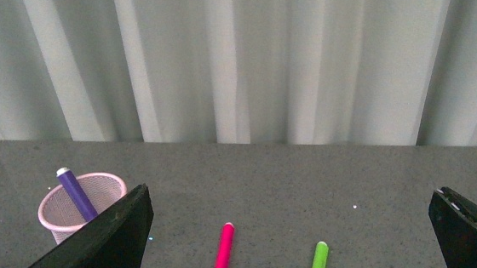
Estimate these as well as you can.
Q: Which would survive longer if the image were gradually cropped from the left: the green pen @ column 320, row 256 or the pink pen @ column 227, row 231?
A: the green pen
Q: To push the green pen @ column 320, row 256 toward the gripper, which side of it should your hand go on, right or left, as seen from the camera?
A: right
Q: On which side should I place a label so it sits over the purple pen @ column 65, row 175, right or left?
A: left
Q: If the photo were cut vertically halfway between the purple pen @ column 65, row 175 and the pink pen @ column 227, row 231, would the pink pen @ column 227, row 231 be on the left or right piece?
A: right
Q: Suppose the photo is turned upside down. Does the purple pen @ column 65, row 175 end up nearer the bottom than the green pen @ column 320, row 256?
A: yes
